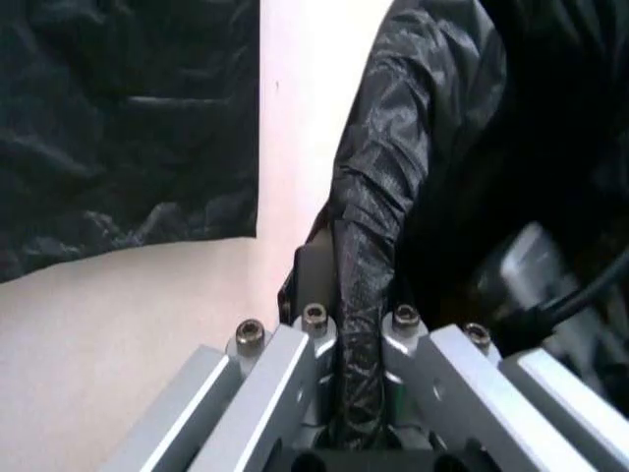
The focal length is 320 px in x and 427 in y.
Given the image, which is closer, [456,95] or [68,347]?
[456,95]

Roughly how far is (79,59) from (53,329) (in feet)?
0.71

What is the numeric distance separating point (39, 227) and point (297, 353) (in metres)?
0.35

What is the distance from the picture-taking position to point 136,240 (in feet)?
1.21

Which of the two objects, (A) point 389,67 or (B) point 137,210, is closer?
(A) point 389,67

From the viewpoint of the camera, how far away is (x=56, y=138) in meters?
0.30

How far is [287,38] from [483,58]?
0.35m

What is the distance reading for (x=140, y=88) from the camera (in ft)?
1.07

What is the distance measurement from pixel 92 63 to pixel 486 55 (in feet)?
1.10

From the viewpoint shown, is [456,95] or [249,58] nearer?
[456,95]

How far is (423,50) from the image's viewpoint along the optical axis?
12.7 cm

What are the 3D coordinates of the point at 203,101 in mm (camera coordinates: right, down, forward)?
(-119, -113, 352)

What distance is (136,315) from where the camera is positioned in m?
0.40

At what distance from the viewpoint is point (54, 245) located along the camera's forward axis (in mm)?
324

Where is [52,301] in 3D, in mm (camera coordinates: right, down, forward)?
(-280, 51, 343)

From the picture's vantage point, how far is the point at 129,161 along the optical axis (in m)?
0.34

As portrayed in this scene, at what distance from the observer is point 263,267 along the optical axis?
1.632ft

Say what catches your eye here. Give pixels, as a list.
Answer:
- garbage bag [360, 324]
